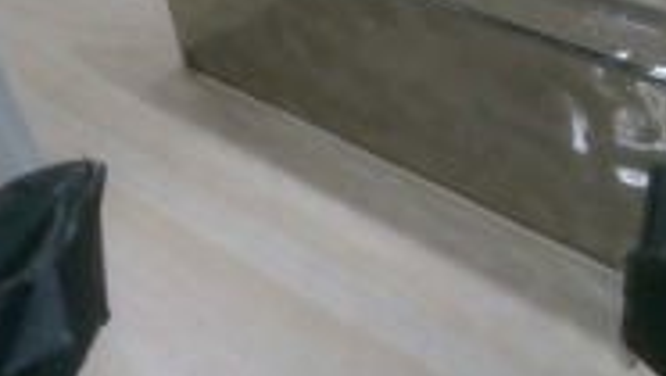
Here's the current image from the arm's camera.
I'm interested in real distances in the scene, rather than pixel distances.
Please give distance of the spot at x=23, y=302 from the spot at x=291, y=316.
Answer: 6.9 inches
Estimate, in the real 3D scene, the distance from the spot at x=538, y=345 to the spot at x=528, y=195.
Answer: 1.9 inches
So how far away from us is the spot at x=23, y=302 in this picture?
Answer: 2.9 inches
Tell me how much more distant the spot at x=313, y=76 is than the spot at x=538, y=345.
Answer: 1.9 inches
The spot at x=291, y=316 vs the spot at x=191, y=105, which is nearer the lens?
Answer: the spot at x=291, y=316
